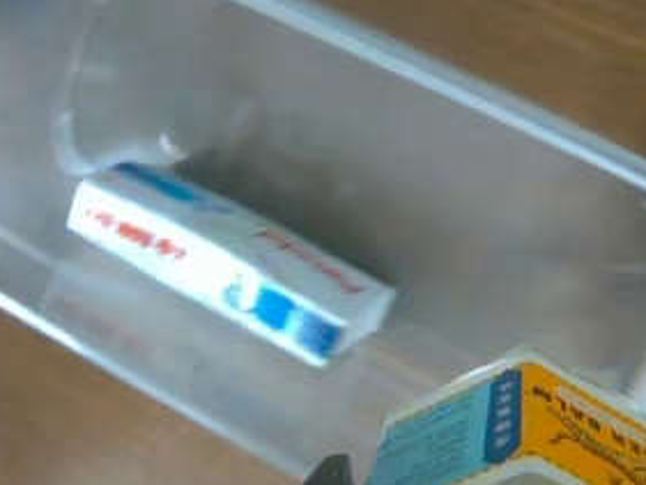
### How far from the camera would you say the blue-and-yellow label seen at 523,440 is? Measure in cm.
Its depth is about 7.1 cm.

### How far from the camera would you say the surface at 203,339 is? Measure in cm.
Its depth is about 37.3 cm.

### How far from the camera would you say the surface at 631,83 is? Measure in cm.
Its depth is about 27.3 cm.

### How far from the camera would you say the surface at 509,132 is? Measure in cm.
Its depth is about 29.5 cm.

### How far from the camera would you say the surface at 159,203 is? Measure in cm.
Its depth is about 31.3 cm.

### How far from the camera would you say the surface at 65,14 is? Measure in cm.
Its depth is about 37.6 cm.

